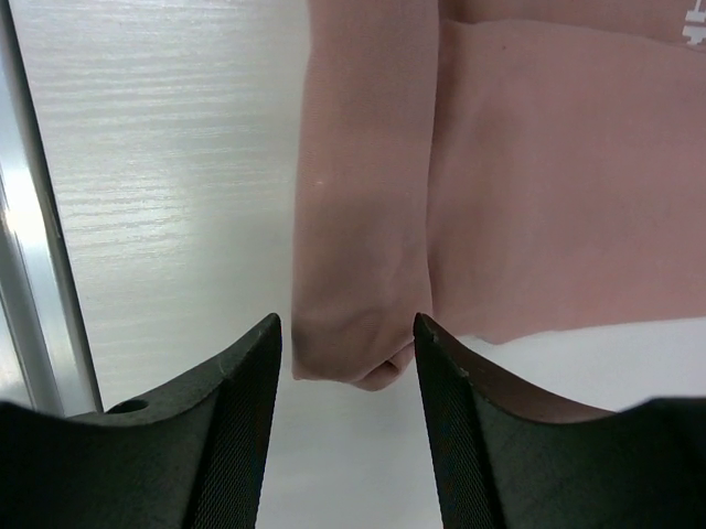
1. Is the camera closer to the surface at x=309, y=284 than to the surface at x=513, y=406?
no
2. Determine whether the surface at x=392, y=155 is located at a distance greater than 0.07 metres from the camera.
yes
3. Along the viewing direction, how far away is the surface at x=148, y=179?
0.145 metres
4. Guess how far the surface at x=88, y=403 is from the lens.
0.165 metres
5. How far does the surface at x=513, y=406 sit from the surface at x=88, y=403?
0.161 metres
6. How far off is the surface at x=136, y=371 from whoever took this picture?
0.166 metres
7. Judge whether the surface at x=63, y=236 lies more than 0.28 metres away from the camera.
no
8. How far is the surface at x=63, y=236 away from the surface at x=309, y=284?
0.085 metres
